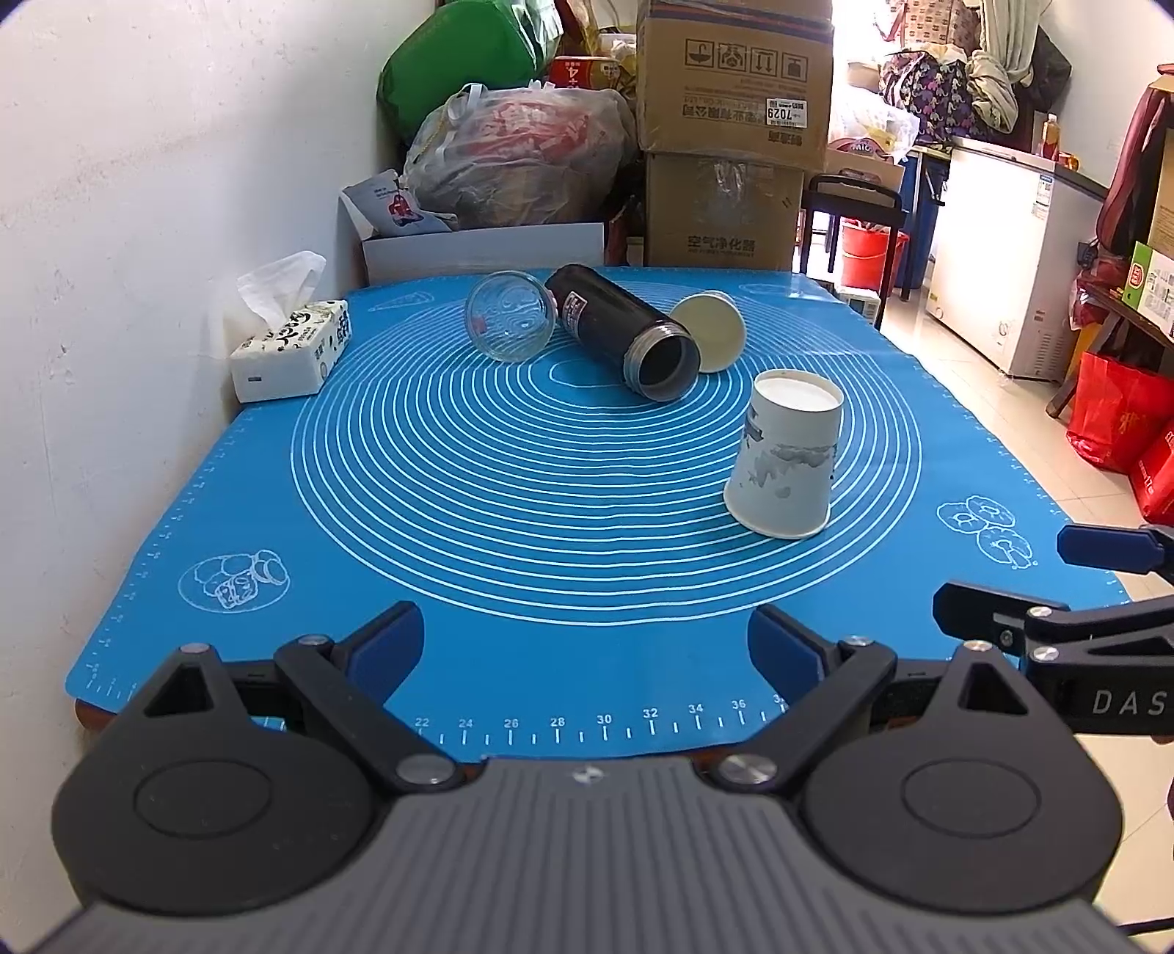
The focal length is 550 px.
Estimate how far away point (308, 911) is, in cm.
3.4
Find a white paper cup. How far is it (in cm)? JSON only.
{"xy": [787, 456], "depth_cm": 27.6}
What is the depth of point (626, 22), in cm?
134.8
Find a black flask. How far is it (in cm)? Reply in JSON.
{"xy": [624, 331], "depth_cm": 41.1}
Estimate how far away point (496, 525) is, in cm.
31.6
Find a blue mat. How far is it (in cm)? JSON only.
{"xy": [514, 529], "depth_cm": 31.3}
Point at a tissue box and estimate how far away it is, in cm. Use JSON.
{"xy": [290, 353], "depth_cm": 42.7}
